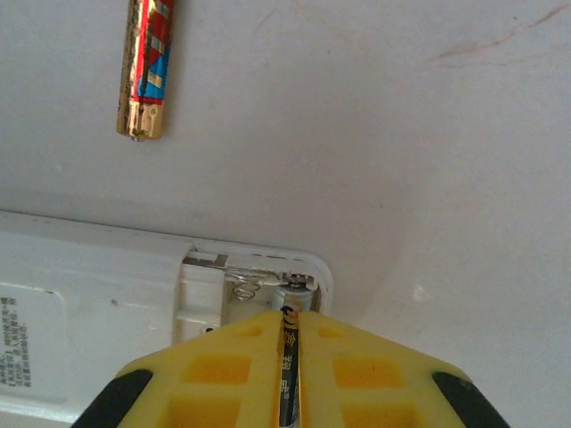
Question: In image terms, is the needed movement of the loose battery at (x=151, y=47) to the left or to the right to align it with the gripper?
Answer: Right.

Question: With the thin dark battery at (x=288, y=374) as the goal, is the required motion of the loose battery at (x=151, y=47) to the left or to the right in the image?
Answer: Right.

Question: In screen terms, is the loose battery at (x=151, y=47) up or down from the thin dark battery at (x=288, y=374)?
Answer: Up.

